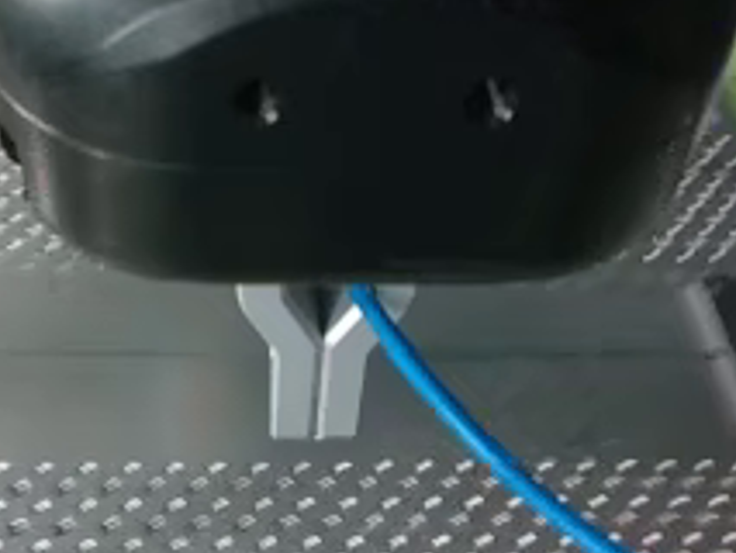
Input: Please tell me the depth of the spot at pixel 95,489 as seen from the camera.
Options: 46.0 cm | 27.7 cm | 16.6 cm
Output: 46.0 cm
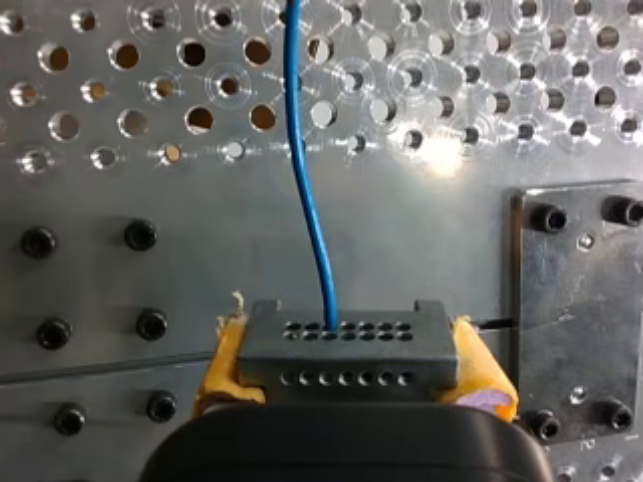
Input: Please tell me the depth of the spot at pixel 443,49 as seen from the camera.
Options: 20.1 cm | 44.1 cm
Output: 20.1 cm
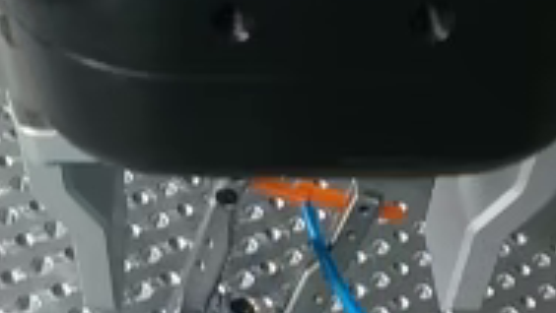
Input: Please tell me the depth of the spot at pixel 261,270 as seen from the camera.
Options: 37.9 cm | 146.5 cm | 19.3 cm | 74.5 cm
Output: 37.9 cm
